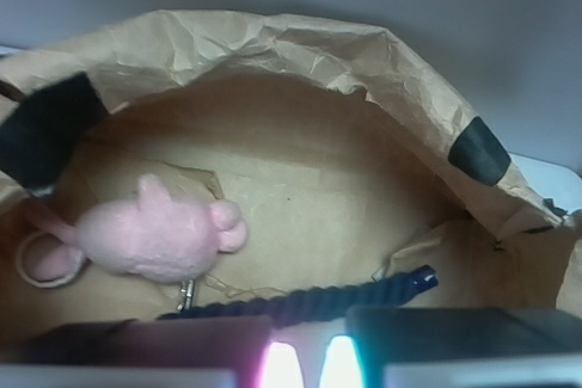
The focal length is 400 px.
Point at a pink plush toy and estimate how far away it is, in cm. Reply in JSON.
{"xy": [159, 236], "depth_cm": 17.4}
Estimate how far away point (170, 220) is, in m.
0.174
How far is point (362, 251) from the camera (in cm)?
22.2
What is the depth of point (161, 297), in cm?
20.3
